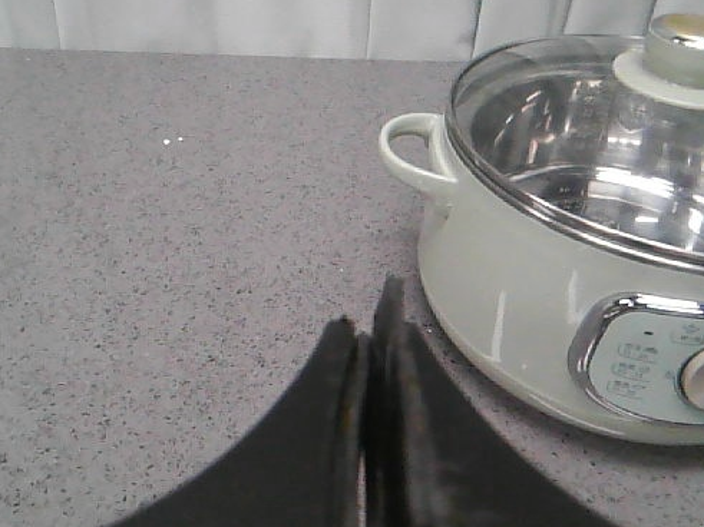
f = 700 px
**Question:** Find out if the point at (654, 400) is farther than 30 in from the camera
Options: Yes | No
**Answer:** No

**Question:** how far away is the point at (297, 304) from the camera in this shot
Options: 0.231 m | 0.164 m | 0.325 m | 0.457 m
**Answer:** 0.457 m

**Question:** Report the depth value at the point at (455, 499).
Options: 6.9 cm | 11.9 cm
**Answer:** 6.9 cm

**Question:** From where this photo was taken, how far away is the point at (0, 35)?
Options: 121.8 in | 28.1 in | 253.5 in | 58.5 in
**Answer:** 28.1 in

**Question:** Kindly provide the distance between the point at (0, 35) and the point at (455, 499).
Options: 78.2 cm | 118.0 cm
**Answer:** 78.2 cm

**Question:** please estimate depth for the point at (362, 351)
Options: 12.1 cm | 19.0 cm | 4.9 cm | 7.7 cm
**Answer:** 12.1 cm

